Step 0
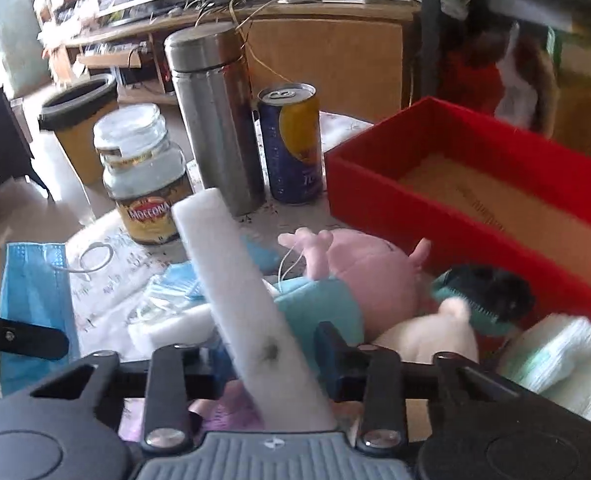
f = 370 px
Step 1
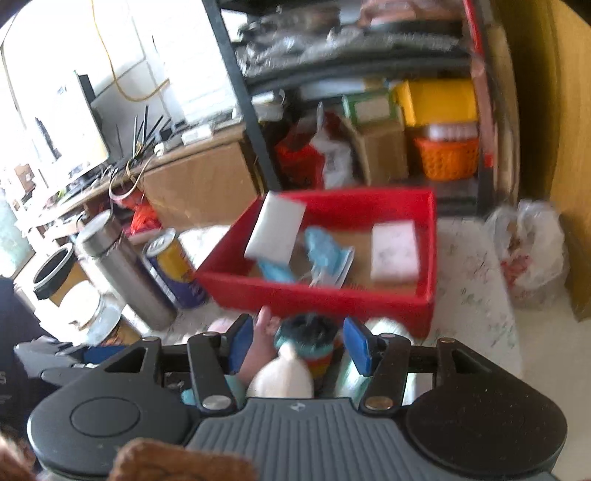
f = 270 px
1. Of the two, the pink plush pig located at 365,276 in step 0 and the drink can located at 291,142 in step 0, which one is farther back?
the drink can
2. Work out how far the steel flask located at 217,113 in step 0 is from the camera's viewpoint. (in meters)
~0.293 m
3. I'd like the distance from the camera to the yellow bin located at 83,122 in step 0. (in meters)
~0.839 m
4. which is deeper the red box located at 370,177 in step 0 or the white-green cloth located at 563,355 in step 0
the red box
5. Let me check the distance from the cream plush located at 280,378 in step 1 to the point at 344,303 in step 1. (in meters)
~0.097 m
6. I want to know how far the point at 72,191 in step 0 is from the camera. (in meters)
~1.026 m
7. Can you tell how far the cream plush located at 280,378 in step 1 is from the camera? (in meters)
~0.192 m
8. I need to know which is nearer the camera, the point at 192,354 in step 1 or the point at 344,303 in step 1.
the point at 192,354 in step 1
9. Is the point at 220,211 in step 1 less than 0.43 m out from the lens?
nope
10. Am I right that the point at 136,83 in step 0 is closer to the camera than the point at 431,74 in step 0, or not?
nope
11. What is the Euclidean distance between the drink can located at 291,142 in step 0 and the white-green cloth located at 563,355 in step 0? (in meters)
~0.265 m
